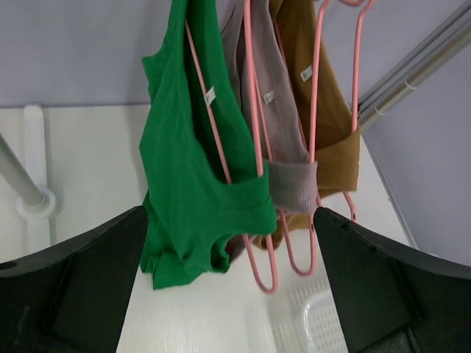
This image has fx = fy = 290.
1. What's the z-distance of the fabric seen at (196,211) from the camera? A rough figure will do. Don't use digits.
thirty-four centimetres
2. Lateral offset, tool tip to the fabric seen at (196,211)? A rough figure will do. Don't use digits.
five centimetres to the left
